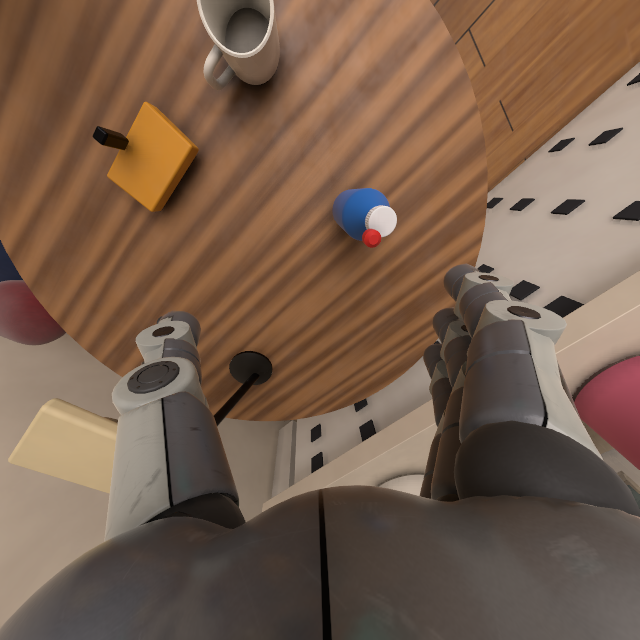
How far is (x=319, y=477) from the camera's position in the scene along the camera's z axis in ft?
2.295

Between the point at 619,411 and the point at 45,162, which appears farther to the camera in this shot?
the point at 619,411

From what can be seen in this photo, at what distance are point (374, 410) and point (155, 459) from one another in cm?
83.0

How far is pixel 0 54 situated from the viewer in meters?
0.325

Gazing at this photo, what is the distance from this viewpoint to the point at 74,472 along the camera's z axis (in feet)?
0.966

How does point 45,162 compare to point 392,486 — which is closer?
point 45,162

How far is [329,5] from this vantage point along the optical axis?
1.046 ft

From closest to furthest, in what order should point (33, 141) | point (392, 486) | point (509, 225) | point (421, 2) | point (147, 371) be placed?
point (147, 371), point (421, 2), point (33, 141), point (392, 486), point (509, 225)

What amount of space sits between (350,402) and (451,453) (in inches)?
26.17

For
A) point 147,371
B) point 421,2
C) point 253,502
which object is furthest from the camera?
point 253,502

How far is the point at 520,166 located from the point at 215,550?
1.592m

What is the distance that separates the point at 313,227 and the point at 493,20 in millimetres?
1202

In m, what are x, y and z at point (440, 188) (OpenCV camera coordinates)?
(0.227, -0.248, 0.435)

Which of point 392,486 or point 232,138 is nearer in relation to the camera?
point 232,138

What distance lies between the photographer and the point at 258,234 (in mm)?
457

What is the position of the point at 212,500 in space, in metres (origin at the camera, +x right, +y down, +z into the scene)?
(-0.028, 0.047, 0.059)

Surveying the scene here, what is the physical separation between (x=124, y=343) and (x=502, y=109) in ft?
5.339

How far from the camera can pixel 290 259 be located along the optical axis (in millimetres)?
484

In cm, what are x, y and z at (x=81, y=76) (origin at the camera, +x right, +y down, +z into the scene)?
(-35.1, -35.9, 33.9)

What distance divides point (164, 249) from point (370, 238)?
1.414ft

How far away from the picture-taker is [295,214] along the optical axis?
0.443 meters

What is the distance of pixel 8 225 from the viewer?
1.402 feet

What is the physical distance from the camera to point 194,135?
37.9cm
